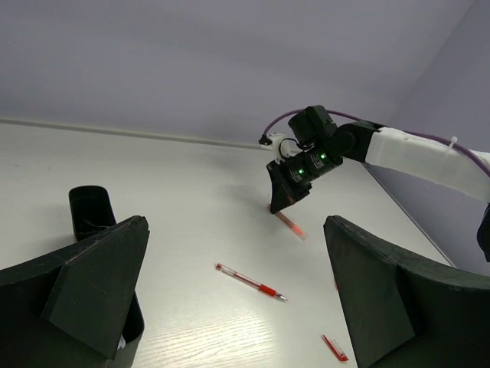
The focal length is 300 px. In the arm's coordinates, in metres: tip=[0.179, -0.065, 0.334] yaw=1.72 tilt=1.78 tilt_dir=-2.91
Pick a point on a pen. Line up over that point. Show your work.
Pen: at (220, 267)
Where the gripper would land: below the image
Error right in the image ~ 0.066 m
Error up in the image ~ 0.221 m
Image right, in the arm's axes = (cos(yaw), sin(yaw)) = (cos(1.72), sin(1.72)) = (-0.149, 0.989)
Image up, in the arm's axes = (-sin(yaw), cos(yaw)) = (-0.989, -0.149)
Move = error right * image right + error up * image up = 0.066 * (-0.149, 0.989) + 0.221 * (-0.989, -0.149) = (-0.228, 0.032) m
Target = tip + move = (0.179, -0.065) + (-0.228, 0.032) = (-0.049, -0.033) m
Length of the move = sqrt((-0.228)**2 + 0.032**2) = 0.230 m
Lined up to begin with (within 0.02 m)? 0.230 >= 0.02, so no
